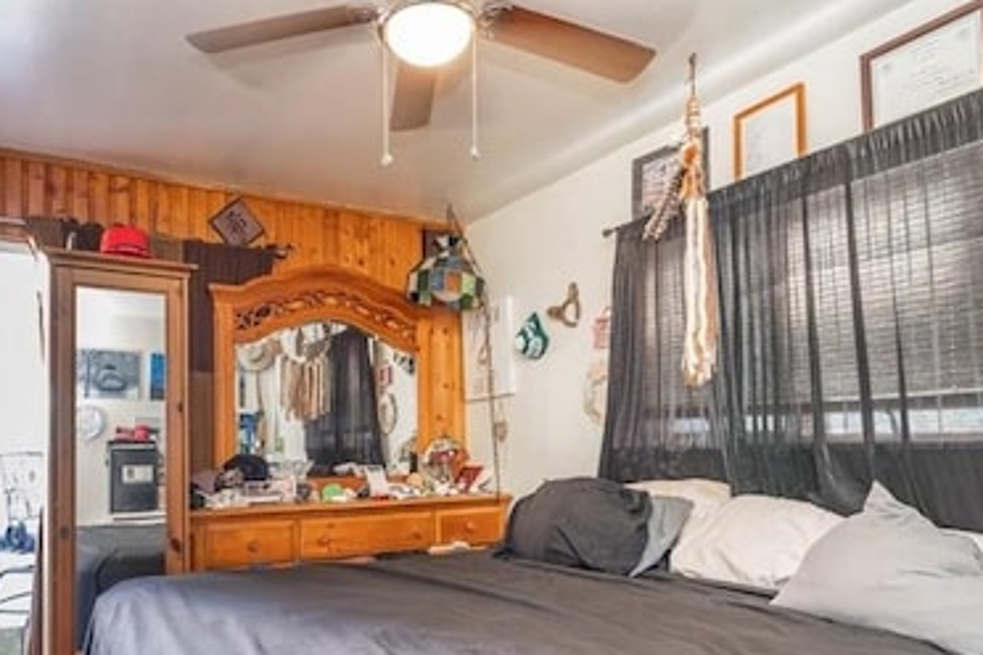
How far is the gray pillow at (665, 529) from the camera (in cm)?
236.3
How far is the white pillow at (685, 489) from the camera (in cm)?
249.0
